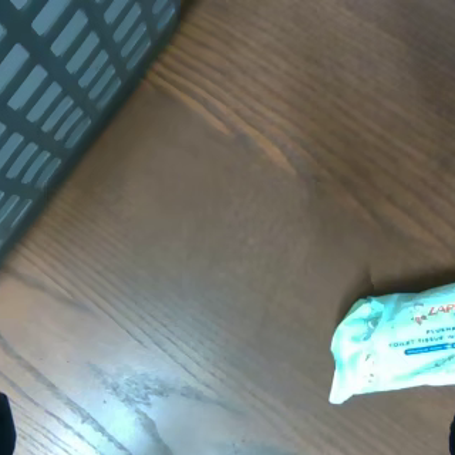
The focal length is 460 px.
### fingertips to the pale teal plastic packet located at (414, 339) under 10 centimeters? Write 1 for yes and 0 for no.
0

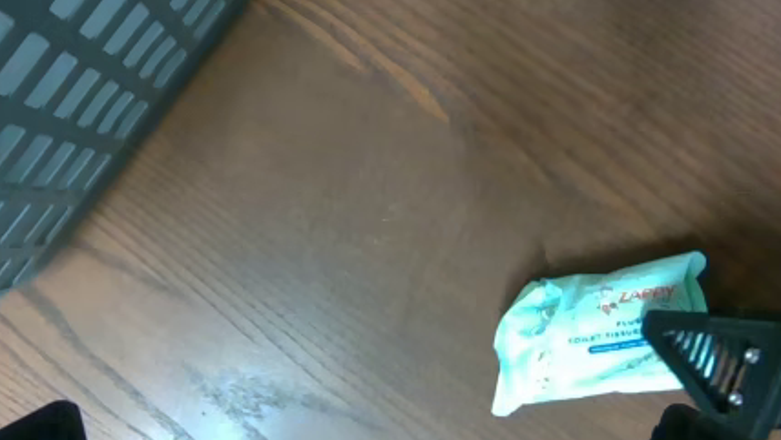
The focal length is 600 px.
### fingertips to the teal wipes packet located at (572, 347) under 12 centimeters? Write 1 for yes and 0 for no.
0

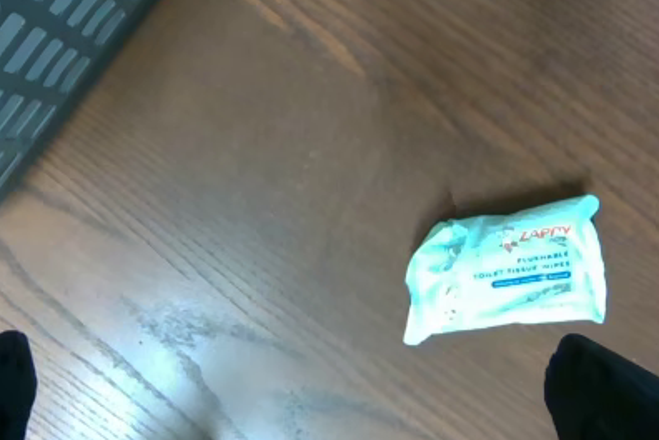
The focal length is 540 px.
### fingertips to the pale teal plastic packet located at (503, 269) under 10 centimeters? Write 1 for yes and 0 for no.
0

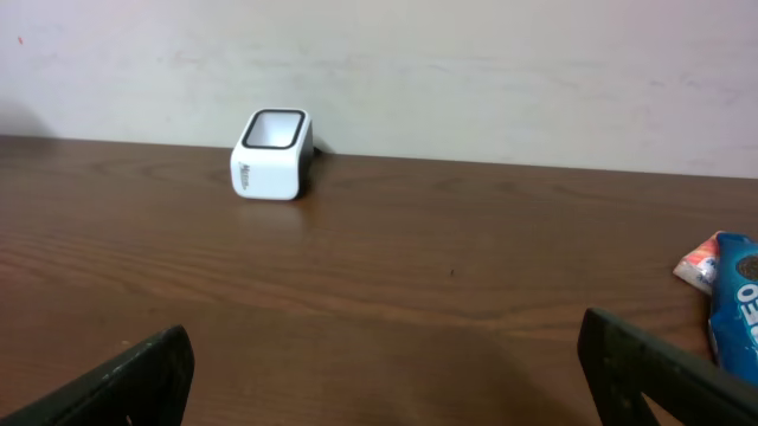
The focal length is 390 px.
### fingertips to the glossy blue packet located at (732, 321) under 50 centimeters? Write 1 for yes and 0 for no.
1

